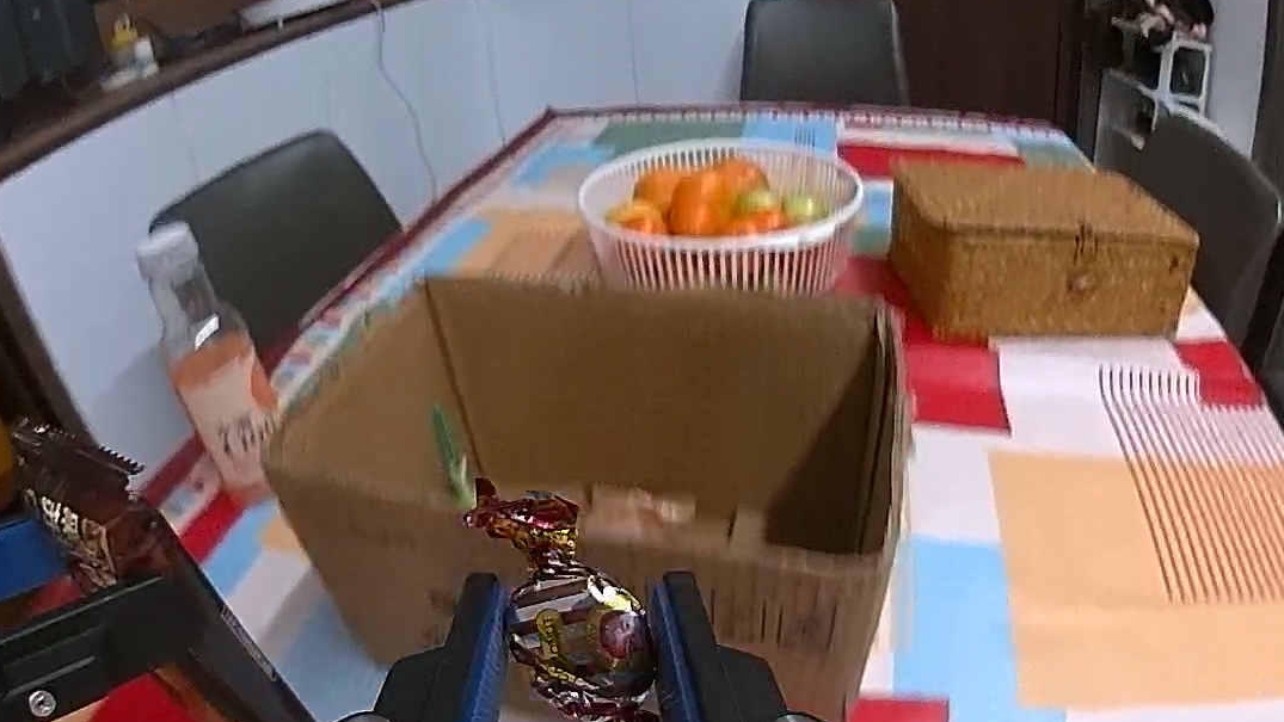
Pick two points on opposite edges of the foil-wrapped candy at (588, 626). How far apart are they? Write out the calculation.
Physical span ≈ 1.9 cm
Edge pixels: (527, 666), (635, 597)
Span in pixels = √((635 − 527)² + (666 − 597)²) = 128 px
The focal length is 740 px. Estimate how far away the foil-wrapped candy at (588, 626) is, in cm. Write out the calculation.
Distance = focal length × physical span / span in pixels = 740 × 1.9 / 128 = 11.0 cm
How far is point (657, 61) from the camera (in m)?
1.89
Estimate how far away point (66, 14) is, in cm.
103.9
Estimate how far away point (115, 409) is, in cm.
98.3
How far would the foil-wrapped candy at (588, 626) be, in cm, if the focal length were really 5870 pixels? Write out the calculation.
Distance = focal length × physical span / span in pixels = 5870 × 1.9 / 128 = 87.1 cm
